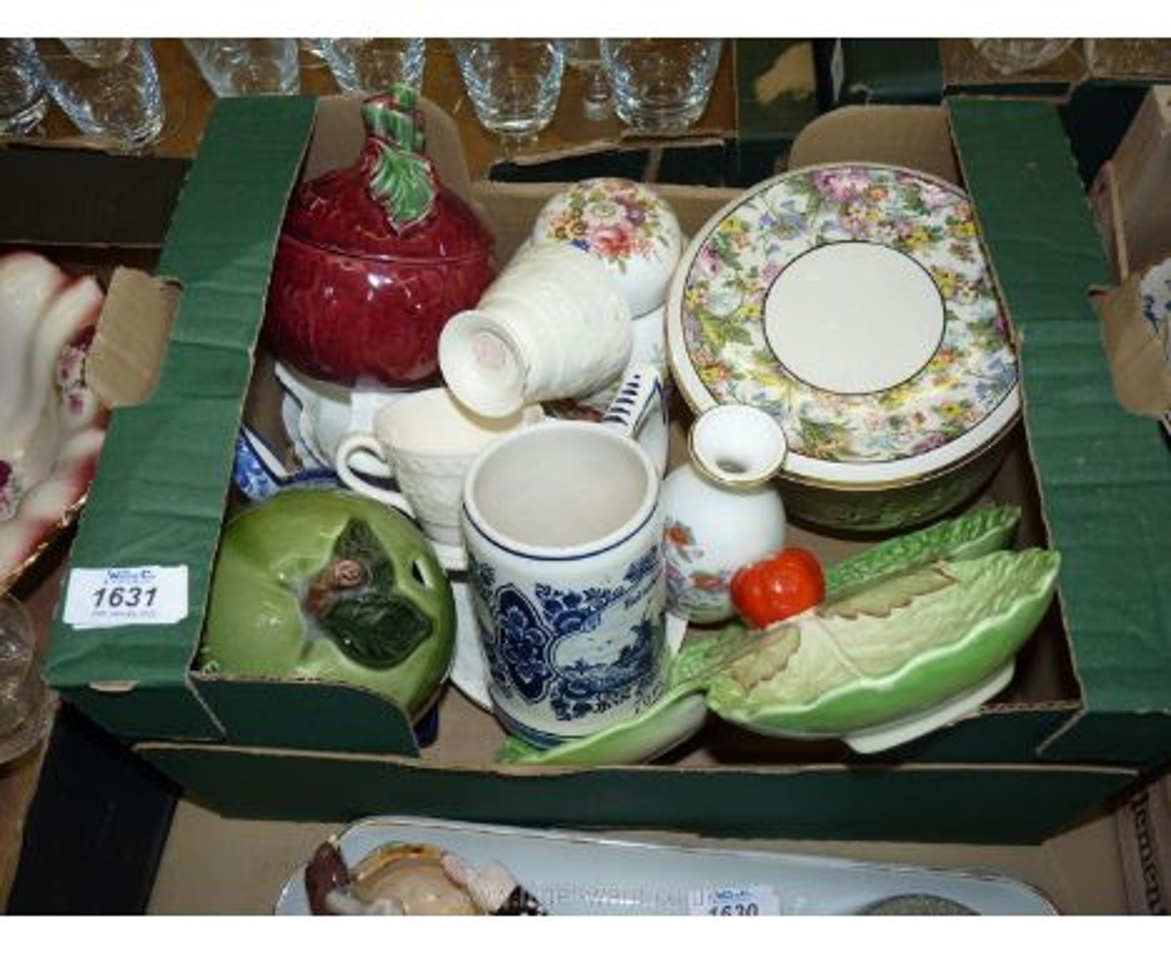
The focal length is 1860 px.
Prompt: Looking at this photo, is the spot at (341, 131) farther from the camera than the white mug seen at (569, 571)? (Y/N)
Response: Y

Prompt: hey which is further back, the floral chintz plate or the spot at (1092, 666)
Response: the floral chintz plate

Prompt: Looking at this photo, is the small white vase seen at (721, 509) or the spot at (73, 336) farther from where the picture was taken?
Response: the spot at (73, 336)

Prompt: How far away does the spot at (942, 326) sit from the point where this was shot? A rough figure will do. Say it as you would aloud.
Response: ninety-five centimetres

